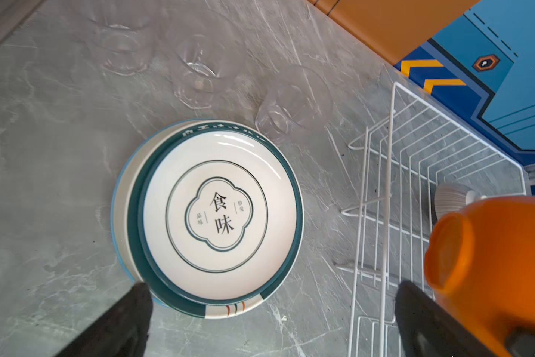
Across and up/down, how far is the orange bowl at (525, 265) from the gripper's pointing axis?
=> right: 5.5 in / down: 1.0 in
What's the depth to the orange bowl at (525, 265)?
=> 5.4 in
